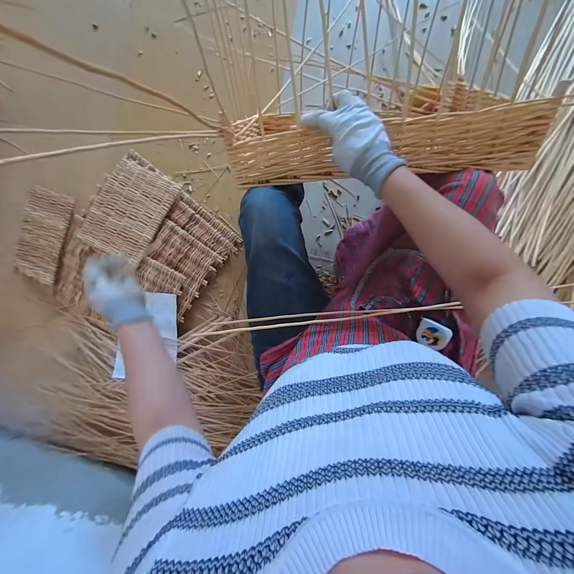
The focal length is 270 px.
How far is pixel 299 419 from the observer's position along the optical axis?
253 mm

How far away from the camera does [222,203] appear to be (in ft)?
3.139

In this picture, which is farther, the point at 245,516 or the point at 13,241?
the point at 13,241

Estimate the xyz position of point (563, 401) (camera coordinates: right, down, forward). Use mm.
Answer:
(203, 84, 196)

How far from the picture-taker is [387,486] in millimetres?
175

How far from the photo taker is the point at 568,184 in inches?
30.67

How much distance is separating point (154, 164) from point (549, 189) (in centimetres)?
127.4

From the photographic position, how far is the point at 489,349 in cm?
28.4

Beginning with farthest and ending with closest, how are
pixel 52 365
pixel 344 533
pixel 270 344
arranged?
pixel 52 365
pixel 270 344
pixel 344 533

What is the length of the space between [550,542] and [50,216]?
53.07 inches

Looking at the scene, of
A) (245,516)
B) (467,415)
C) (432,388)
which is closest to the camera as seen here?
(245,516)

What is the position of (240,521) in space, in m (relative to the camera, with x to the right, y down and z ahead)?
(-0.034, 0.168, 0.191)

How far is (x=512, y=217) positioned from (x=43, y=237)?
5.103ft

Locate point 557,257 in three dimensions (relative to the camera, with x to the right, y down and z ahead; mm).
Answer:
(788, -87, 776)

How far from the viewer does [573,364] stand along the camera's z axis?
212 mm

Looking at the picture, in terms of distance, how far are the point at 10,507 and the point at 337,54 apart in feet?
5.593

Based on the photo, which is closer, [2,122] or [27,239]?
[27,239]

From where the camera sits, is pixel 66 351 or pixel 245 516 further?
pixel 66 351

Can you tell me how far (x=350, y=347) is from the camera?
1.099 feet

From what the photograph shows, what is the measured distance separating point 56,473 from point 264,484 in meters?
1.138

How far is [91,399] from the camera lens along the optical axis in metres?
0.973

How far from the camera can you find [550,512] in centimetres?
15.2

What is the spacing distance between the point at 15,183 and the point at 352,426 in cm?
155.0
